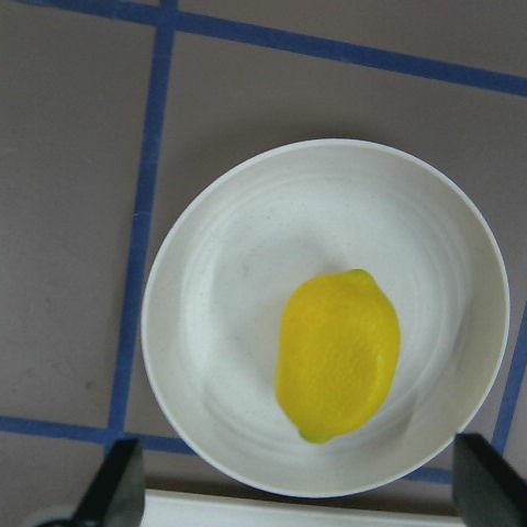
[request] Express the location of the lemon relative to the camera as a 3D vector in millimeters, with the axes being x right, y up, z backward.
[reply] (39, -33, -237)
